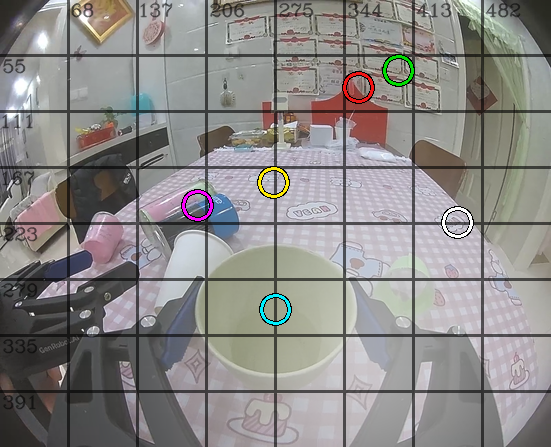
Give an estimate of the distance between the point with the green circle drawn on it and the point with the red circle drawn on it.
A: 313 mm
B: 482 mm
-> A
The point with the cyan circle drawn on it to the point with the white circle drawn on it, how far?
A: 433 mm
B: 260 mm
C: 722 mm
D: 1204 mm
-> A
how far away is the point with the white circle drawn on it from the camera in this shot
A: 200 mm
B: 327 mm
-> B
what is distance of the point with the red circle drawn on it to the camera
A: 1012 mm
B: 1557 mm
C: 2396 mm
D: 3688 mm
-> A
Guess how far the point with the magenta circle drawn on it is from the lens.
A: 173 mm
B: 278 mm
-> B
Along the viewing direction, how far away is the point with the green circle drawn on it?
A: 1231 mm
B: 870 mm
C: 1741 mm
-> B
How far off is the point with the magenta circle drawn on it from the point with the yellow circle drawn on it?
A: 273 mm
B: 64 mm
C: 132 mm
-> A
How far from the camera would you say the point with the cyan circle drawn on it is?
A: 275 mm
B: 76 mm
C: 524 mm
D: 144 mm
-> D
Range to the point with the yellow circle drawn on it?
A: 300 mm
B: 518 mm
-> B
